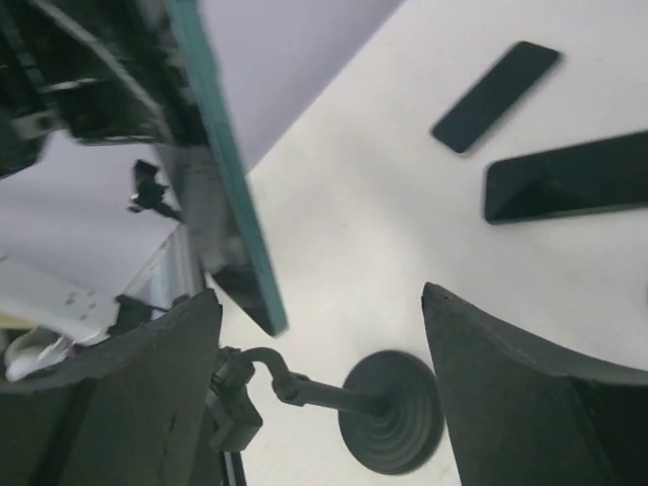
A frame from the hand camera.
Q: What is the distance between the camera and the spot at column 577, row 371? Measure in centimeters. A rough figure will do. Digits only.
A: 7
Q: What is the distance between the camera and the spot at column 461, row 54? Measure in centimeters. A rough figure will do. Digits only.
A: 51
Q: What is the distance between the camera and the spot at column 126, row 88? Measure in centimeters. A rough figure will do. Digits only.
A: 13
